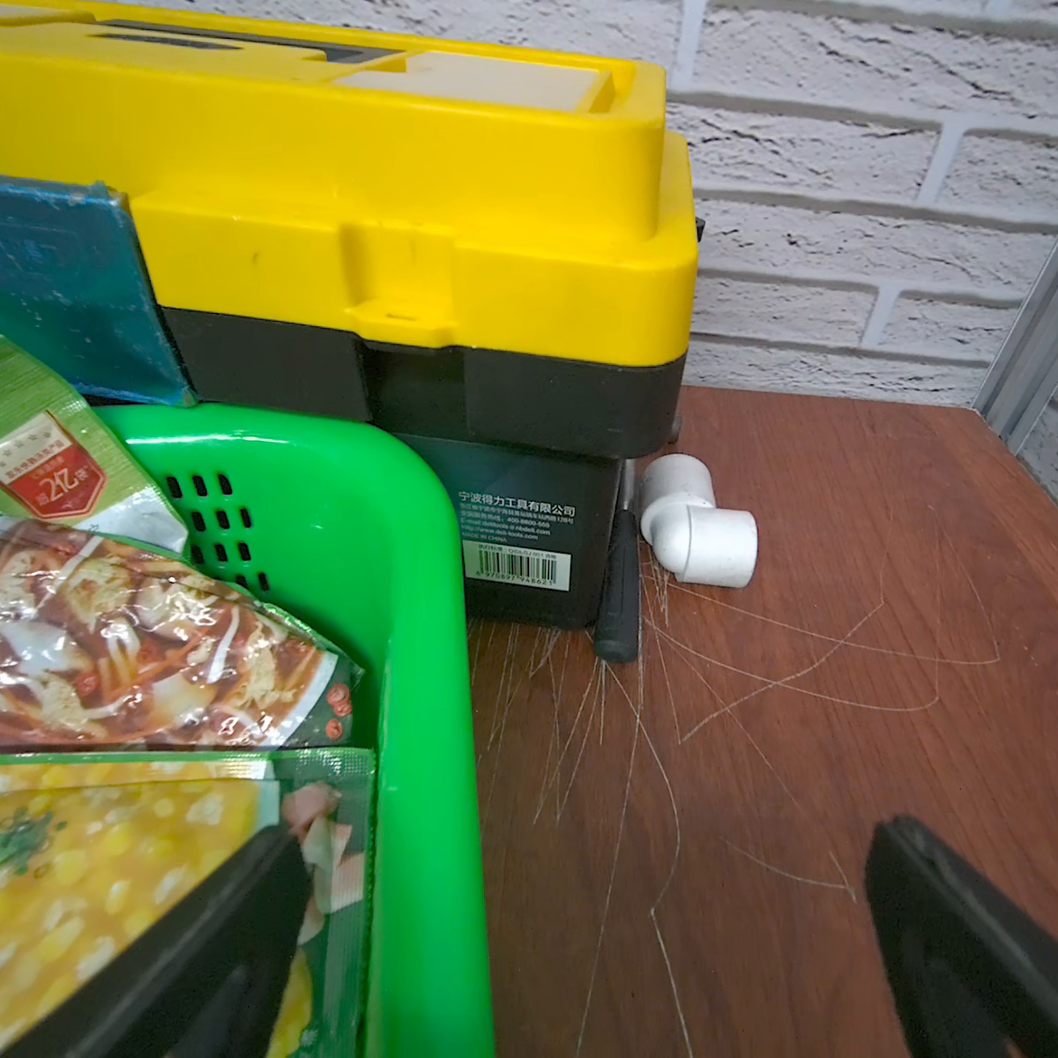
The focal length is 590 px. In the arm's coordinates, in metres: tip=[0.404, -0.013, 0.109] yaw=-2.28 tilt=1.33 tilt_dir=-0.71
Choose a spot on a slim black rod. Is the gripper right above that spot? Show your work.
Slim black rod: pixel (622, 587)
Spot straight below the gripper: (585, 1030)
Gap right in the picture ≈ 0.012 m
Gap up in the picture ≈ 0.145 m
Picture right, in the arm's axes = (cos(yaw), sin(yaw)) = (cos(-2.28), sin(-2.28)) = (-0.651, -0.759)
Picture up, in the arm's axes = (-sin(yaw), cos(yaw)) = (0.759, -0.651)
Move = gap right × picture right + gap up × picture up = 0.012 × (-0.651, -0.759) + 0.145 × (0.759, -0.651) = (0.102, -0.104) m
Goal = tip + move = (0.404, -0.013) + (0.102, -0.104) = (0.506, -0.117) m
Length of the move = √(0.102² + (-0.104)²) = 0.146 m
Lined up (within 0.02 m)? 0.146 ≥ 0.02, so no
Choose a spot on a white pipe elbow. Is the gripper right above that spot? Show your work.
White pipe elbow: pixel (694, 521)
Spot straight below the gripper: (585, 1030)
Gap right in the picture ≈ 0.045 m
Gap up in the picture ≈ 0.170 m
Picture right, in the arm's axes = (cos(yaw), sin(yaw)) = (cos(-2.28), sin(-2.28)) = (-0.651, -0.759)
Picture up, in the arm's axes = (-sin(yaw), cos(yaw)) = (0.759, -0.651)
Move = gap right × picture right + gap up × picture up = 0.045 × (-0.651, -0.759) + 0.170 × (0.759, -0.651) = (0.100, -0.145) m
Goal = tip + move = (0.404, -0.013) + (0.100, -0.145) = (0.504, -0.158) m
Length of the move = √(0.100² + (-0.145)²) = 0.176 m
Lined up (within 0.02 m)? 0.176 ≥ 0.02, so no
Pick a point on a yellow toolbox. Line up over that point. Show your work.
Yellow toolbox: pixel (286, 210)
Spot straight below the gripper: (585, 1030)
Gap right in the picture ≈ -0.078 m
Gap up in the picture ≈ 0.112 m
Picture right, in the arm's axes = (cos(yaw), sin(yaw)) = (cos(-2.28), sin(-2.28)) = (-0.651, -0.759)
Picture up, in the arm's axes = (-sin(yaw), cos(yaw)) = (0.759, -0.651)
Move = gap right × picture right + gap up × picture up = -0.078 × (-0.651, -0.759) + 0.112 × (0.759, -0.651) = (0.136, -0.014) m
Goal = tip + move = (0.404, -0.013) + (0.136, -0.014) = (0.540, -0.027) m
Length of the move = √(0.136² + (-0.014)²) = 0.137 m
Lined up already (within 0.02 m)? 0.137 ≥ 0.02, so no
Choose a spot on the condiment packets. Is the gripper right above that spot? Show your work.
Condiment packets: pixel (49, 633)
Spot straight below the gripper: (585, 1030)
Gap right in the picture ≈ -0.148 m
Gap up in the picture ≈ 0.062 m
Picture right, in the arm's axes = (cos(yaw), sin(yaw)) = (cos(-2.28), sin(-2.28)) = (-0.651, -0.759)
Picture up, in the arm's axes = (-sin(yaw), cos(yaw)) = (0.759, -0.651)
Move = gap right × picture right + gap up × picture up = -0.148 × (-0.651, -0.759) + 0.062 × (0.759, -0.651) = (0.143, 0.072) m
Goal = tip + move = (0.404, -0.013) + (0.143, 0.072) = (0.547, 0.059) m
Length of the move = √(0.143² + 0.072²) = 0.160 m
Lined up (within 0.02 m)? 0.160 ≥ 0.02, so no
